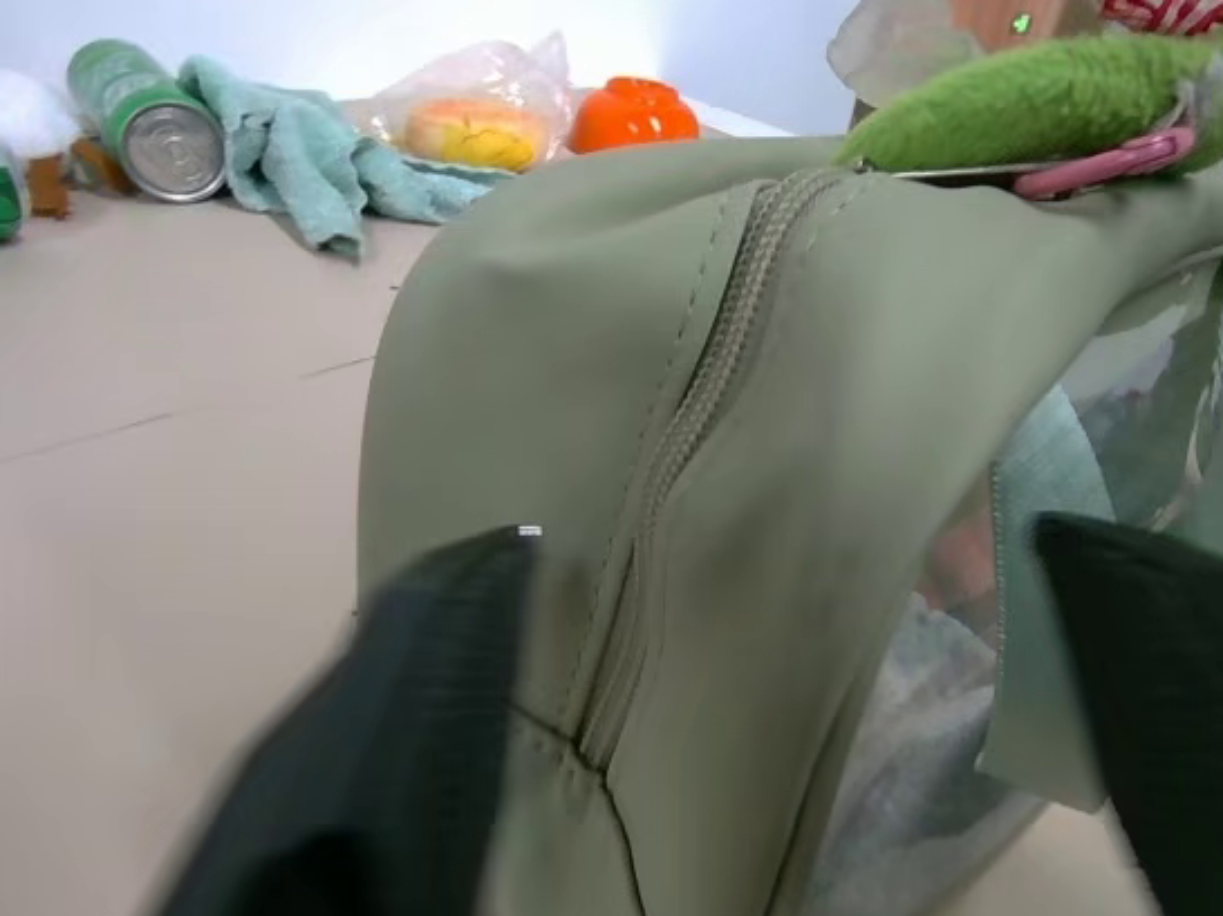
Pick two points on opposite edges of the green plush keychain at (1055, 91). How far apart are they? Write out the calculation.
Actual size ≈ 1.6 cm
Edges: (1053, 40), (1059, 158)
Size in the image = √((1059 − 1053)² + (158 − 40)²) = 118 px
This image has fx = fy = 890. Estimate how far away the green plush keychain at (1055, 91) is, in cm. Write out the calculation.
Distance = focal length × actual size ÷ size in the image = 890 × 1.6 ÷ 118 = 12.1 cm
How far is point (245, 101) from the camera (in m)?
0.480
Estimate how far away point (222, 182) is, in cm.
47.7
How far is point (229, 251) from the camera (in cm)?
43.6
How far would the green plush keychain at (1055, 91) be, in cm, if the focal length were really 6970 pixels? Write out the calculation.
Distance = focal length × actual size ÷ size in the image = 6970 × 1.6 ÷ 118 = 94.5 cm
